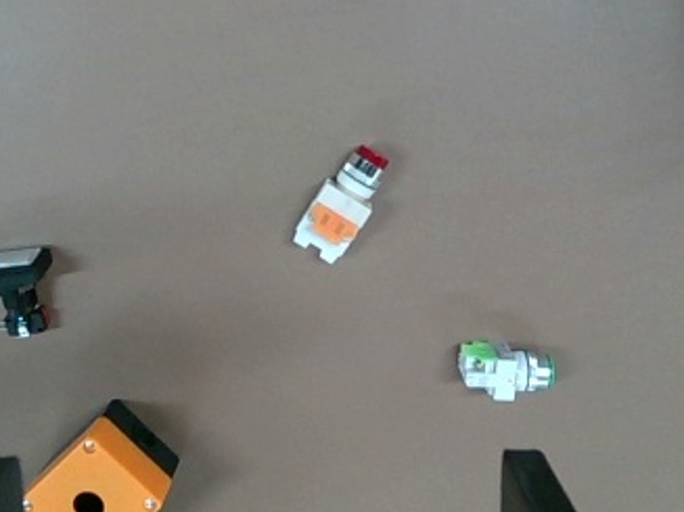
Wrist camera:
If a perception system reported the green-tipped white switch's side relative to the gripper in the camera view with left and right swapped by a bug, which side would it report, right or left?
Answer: Left.
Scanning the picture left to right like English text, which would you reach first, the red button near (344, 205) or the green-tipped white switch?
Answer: The red button.
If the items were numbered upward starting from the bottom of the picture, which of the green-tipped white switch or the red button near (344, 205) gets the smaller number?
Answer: The green-tipped white switch.
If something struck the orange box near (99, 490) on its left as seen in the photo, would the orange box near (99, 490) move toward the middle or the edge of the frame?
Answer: The middle.
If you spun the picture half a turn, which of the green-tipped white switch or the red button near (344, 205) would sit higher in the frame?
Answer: The green-tipped white switch.
